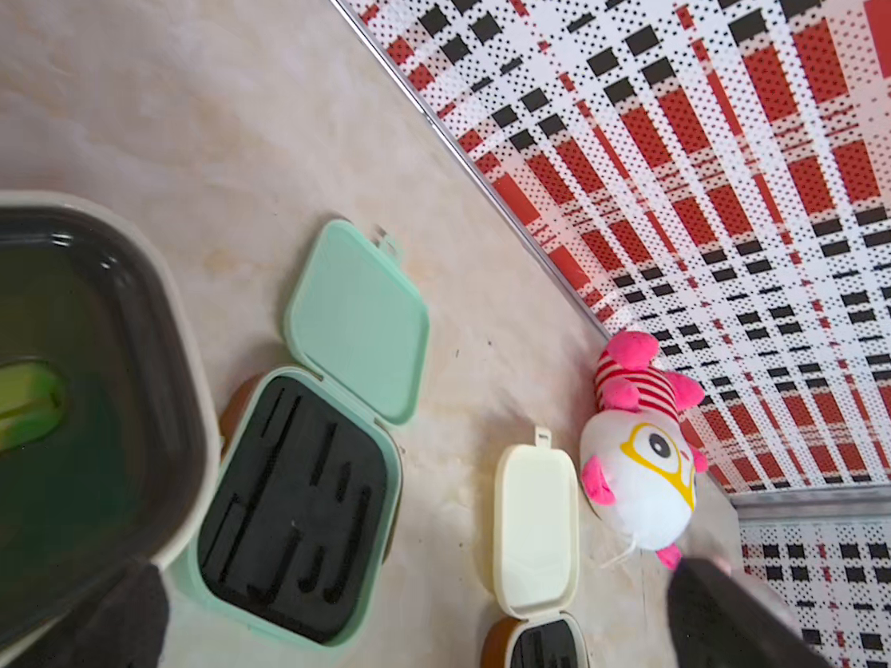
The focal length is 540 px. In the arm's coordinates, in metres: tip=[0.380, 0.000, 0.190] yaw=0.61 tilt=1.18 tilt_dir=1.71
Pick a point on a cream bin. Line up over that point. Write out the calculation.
Cream bin: at (199, 407)
Going straight down, the gripper lands at: (67, 592)
Gap right in the picture: about 0.003 m
Gap up in the picture: about 0.051 m
Picture right, in the arm's axes = (cos(yaw), sin(yaw)) = (cos(0.61), sin(0.61)) = (0.820, 0.573)
Picture up, in the arm's axes = (-sin(yaw), cos(yaw)) = (-0.573, 0.820)
Move = gap right * picture right + gap up * picture up = 0.003 * (0.820, 0.573) + 0.051 * (-0.573, 0.820) = (-0.027, 0.044) m
Goal = tip + move = (0.380, 0.000) + (-0.027, 0.044) = (0.353, 0.044) m
Length of the move = sqrt((-0.027)^2 + 0.044^2) = 0.052 m
Lined up before the move (within 0.02 m)? 0.052 >= 0.02, so no
